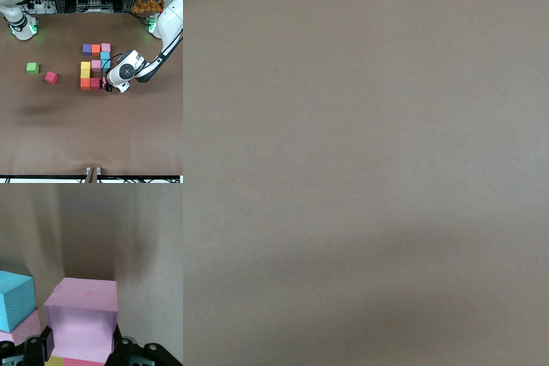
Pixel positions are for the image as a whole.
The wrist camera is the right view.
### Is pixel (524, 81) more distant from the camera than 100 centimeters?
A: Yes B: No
B: No

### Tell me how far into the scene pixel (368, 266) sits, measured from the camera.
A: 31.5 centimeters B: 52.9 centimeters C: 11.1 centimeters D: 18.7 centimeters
B: 52.9 centimeters

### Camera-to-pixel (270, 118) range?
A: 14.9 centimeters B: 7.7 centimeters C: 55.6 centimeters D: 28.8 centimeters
C: 55.6 centimeters

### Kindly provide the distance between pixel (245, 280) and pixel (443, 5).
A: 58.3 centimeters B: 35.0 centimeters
B: 35.0 centimeters

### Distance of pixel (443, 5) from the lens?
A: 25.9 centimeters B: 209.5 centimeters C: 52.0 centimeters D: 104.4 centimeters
C: 52.0 centimeters

